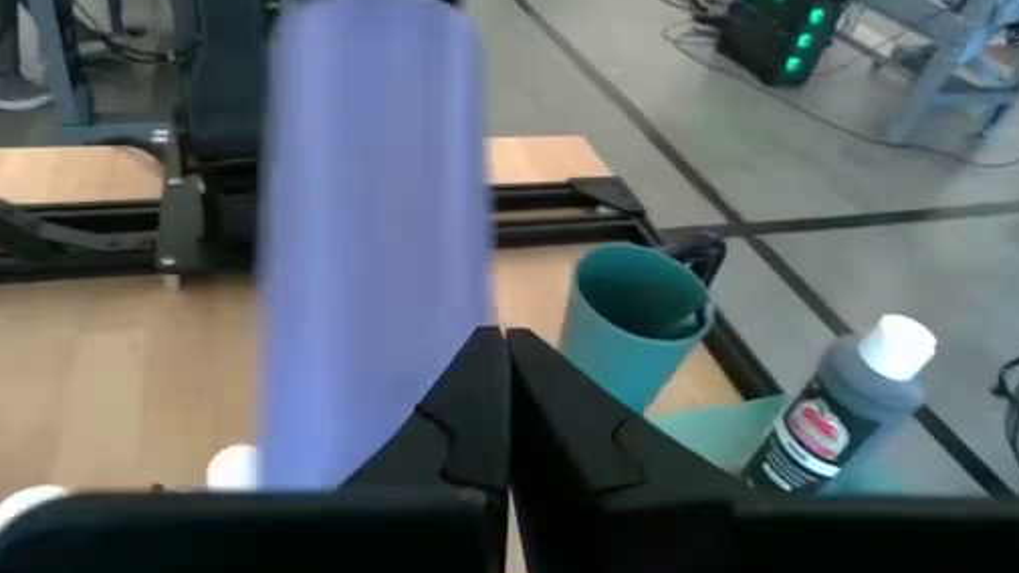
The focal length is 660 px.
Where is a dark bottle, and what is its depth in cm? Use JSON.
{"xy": [860, 398], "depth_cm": 34.0}
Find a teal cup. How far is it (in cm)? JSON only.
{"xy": [640, 309], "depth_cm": 43.3}
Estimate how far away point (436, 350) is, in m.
0.122
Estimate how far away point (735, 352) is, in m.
0.517
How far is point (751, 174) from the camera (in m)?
2.503
